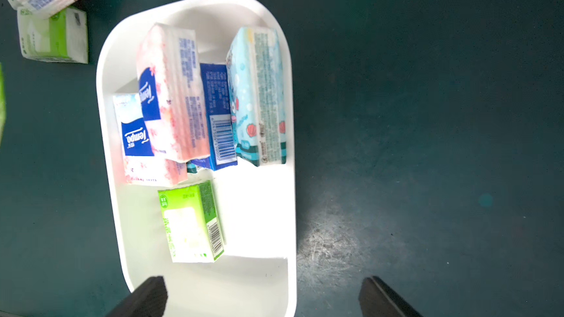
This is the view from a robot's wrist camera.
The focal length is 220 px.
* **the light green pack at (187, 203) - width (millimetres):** 56
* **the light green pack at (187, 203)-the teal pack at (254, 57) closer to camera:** teal pack
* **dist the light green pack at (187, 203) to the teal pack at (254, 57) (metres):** 0.144
